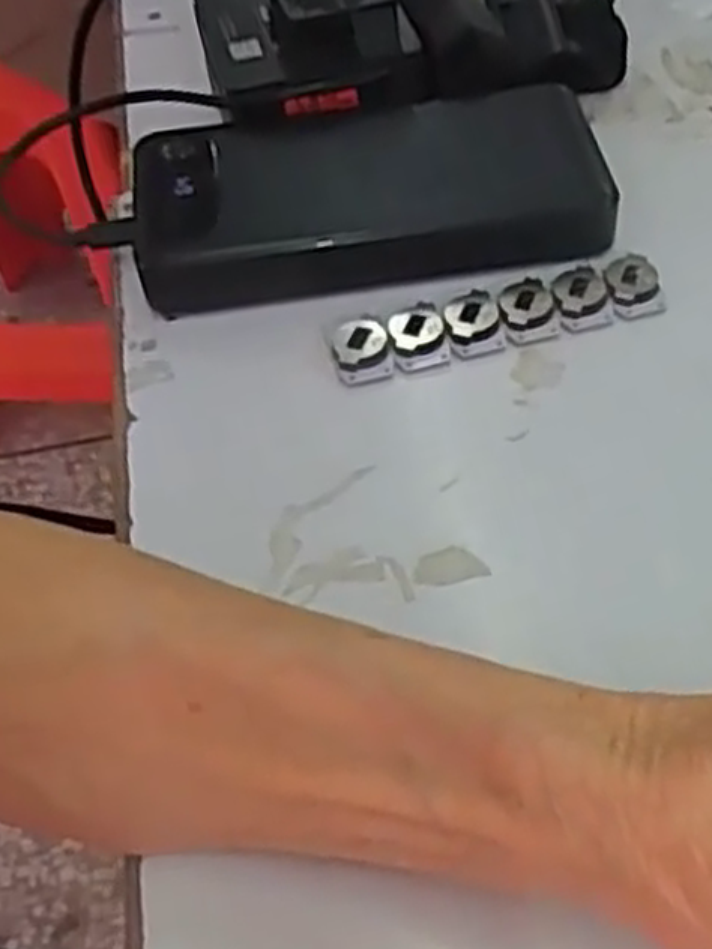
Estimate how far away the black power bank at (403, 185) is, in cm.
37.9
